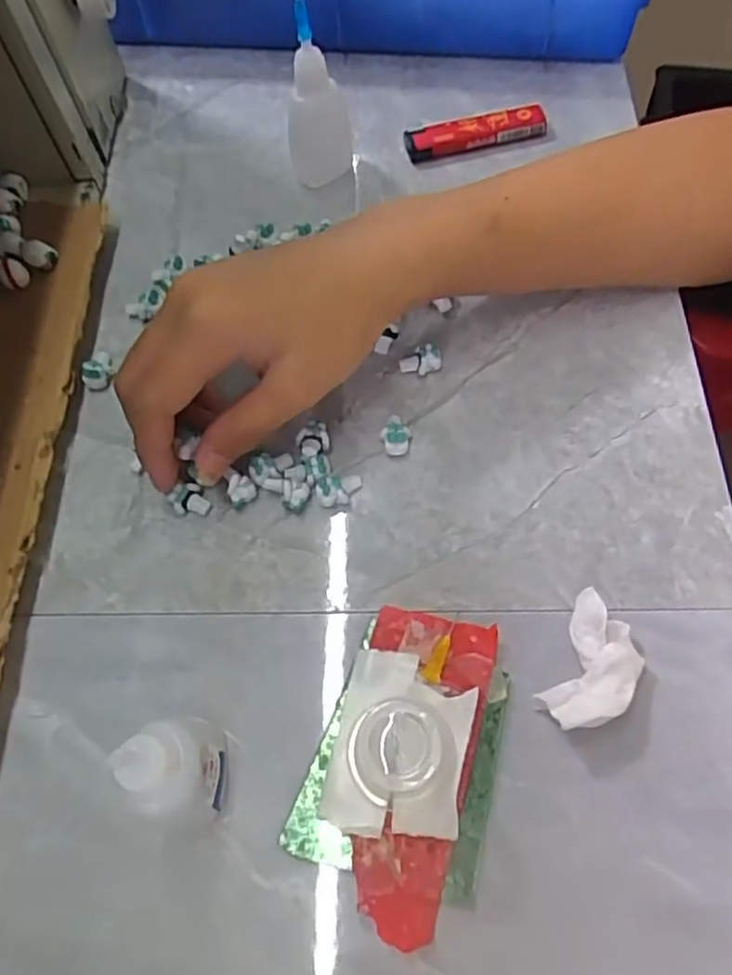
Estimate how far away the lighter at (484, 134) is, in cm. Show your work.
Edges: (405, 147), (545, 116)
Physical size ~ 8.1 cm
Apparent size = sqrt((545 - 405)**2 + (147 - 116)**2) = 143 px
Focal length ~ 670 px
Distance from the camera = focal length * physical size / apparent size = 670 * 8.1 / 143 = 38.0 cm
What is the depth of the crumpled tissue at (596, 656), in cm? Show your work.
Edges: (592, 587), (564, 730)
Physical size ~ 5.4 cm
Apparent size = sqrt((592 - 564)**2 + (730 - 587)**2) = 146 px
Distance from the camera = focal length * physical size / apparent size = 670 * 5.4 / 146 = 24.8 cm
